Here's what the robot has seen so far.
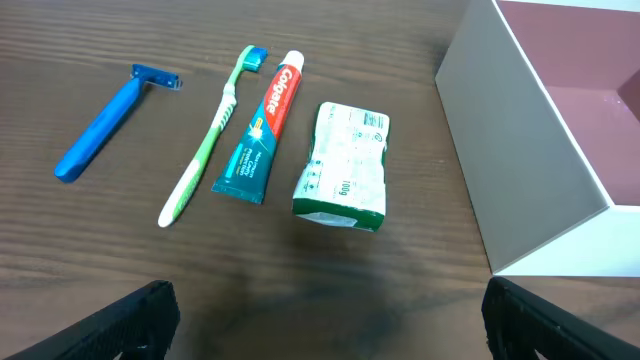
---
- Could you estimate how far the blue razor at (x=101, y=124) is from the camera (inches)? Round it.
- Somewhere near 9 inches.
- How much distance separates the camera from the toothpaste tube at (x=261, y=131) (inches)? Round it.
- Somewhere near 9 inches.
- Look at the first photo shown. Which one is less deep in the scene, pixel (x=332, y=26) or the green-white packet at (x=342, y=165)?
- Pretty sure it's the green-white packet at (x=342, y=165).
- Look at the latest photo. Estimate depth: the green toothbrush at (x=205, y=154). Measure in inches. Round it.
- About 9 inches from the camera.
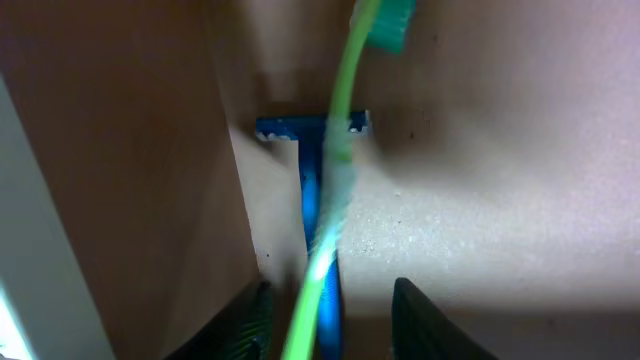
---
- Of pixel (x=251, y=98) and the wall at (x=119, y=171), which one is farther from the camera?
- Pixel (x=251, y=98) is further away.
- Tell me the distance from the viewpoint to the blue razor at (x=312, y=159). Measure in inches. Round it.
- Maybe 5 inches.
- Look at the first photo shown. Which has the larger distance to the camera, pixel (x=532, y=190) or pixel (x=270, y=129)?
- It's pixel (x=270, y=129).
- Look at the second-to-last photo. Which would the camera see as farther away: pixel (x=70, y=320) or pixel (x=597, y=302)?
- Pixel (x=597, y=302) lies farther out.
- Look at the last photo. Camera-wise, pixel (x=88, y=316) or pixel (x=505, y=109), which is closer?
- Pixel (x=88, y=316), by the look of it.
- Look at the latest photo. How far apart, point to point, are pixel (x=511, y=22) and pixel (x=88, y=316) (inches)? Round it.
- I get 6 inches.
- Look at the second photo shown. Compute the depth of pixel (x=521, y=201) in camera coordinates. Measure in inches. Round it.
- I'd say 5 inches.
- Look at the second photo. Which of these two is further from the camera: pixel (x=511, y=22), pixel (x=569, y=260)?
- The farther one is pixel (x=569, y=260).
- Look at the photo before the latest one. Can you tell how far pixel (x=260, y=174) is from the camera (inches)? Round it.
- About 9 inches from the camera.
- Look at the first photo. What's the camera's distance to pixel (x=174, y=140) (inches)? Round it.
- The camera is 10 inches from pixel (x=174, y=140).
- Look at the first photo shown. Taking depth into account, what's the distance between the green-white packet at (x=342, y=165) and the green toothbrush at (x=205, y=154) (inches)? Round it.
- 4 inches
